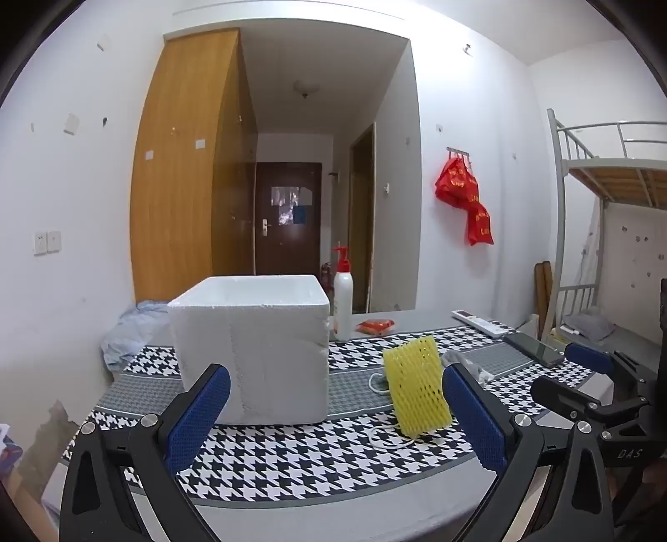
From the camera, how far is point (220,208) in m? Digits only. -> 1.55
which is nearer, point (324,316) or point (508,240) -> point (324,316)
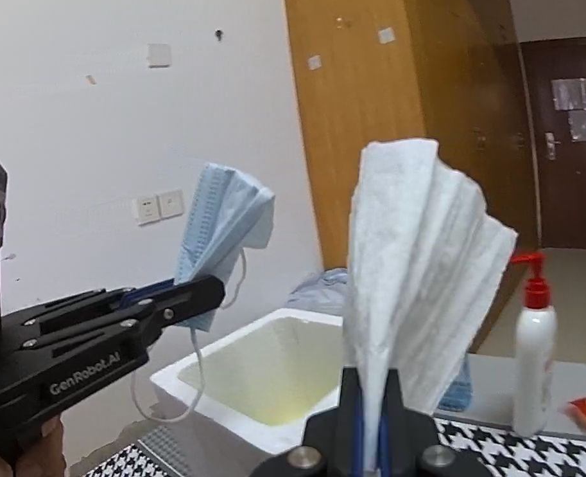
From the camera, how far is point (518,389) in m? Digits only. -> 0.33
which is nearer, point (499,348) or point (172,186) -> point (172,186)
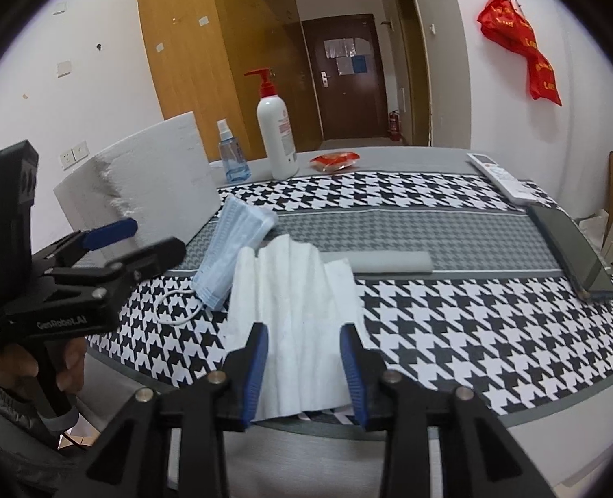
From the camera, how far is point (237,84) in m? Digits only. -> 1.21
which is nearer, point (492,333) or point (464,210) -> point (492,333)
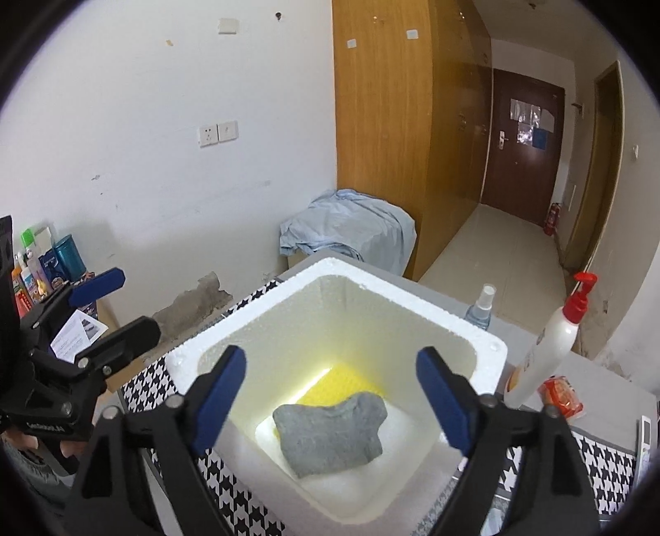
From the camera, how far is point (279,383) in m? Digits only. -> 0.23
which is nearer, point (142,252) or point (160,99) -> point (160,99)
